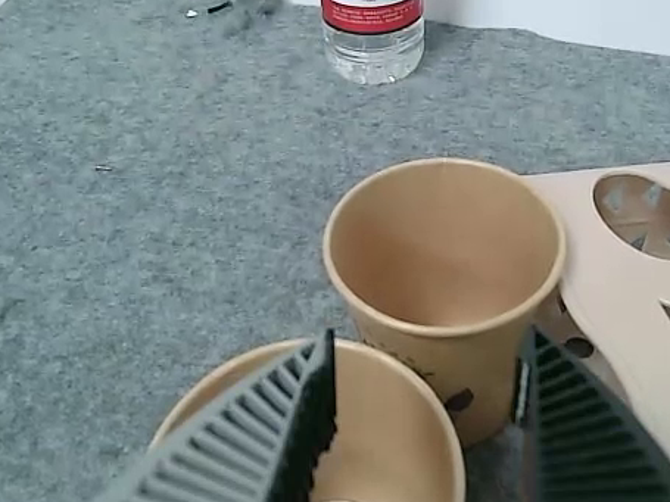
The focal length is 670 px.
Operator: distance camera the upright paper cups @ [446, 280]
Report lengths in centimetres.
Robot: about 23.4 centimetres
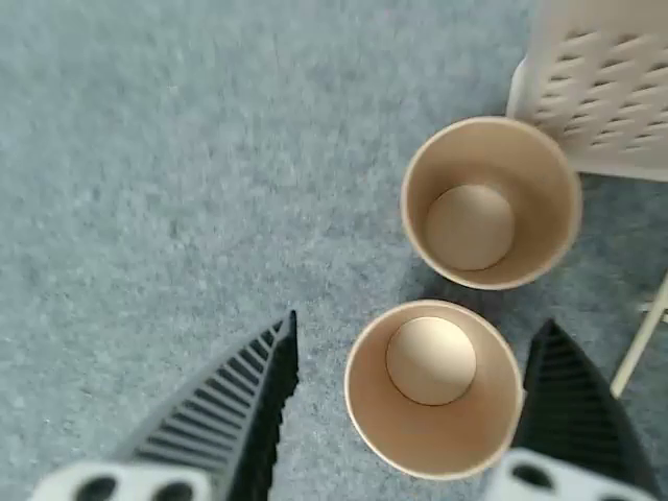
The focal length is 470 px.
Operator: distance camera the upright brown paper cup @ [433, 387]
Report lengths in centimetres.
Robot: about 27.0 centimetres
